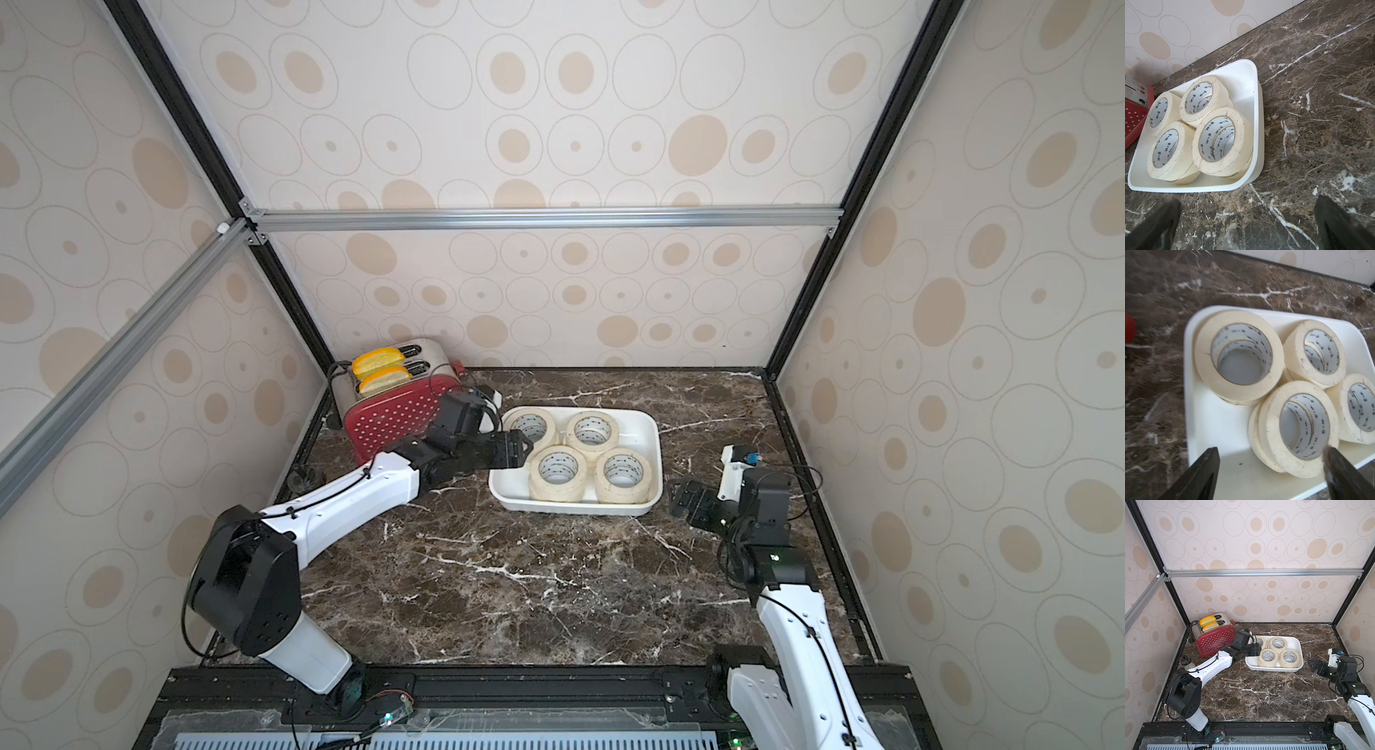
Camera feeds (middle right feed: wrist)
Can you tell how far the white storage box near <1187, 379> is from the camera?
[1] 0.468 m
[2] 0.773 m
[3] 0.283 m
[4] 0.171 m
4
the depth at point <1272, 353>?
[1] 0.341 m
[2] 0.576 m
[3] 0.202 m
3
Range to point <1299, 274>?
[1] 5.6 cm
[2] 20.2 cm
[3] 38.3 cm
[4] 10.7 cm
3
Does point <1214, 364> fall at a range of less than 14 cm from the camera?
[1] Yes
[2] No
2
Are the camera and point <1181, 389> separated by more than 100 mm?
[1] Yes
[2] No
1
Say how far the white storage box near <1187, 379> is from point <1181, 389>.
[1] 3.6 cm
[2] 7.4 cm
2
